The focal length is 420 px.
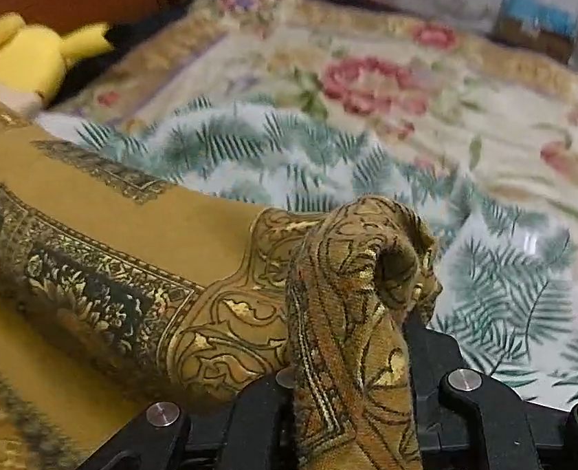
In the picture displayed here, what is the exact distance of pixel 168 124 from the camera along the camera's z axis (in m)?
0.68

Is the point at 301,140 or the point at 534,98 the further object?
the point at 534,98

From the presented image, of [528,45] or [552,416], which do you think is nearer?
[552,416]

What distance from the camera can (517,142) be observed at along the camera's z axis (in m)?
0.76

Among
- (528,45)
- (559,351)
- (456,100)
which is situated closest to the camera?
(559,351)

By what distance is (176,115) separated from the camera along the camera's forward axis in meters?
0.69

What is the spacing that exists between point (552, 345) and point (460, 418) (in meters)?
0.45

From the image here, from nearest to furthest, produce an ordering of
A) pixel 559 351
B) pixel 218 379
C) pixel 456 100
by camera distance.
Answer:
pixel 218 379 → pixel 559 351 → pixel 456 100

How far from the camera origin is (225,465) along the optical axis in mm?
64

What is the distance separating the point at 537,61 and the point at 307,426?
119.1cm

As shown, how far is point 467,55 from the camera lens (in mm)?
961

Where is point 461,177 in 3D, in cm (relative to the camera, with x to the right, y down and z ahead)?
(28.0, -9.1, 64.6)

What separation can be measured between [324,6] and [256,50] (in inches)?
11.95

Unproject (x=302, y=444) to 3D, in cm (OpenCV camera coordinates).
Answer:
(0.1, 3.8, 7.1)

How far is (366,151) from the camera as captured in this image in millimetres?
685

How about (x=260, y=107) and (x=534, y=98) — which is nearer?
(x=260, y=107)

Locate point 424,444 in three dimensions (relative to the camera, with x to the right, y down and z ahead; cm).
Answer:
(2.3, 4.0, 6.9)

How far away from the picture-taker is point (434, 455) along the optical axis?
0.07 metres

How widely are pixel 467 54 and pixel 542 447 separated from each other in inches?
44.04

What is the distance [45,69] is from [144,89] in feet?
0.77

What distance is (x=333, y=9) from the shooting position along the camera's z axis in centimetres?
111.8

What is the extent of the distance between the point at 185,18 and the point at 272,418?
119.9 cm

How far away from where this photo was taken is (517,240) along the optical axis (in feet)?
1.93
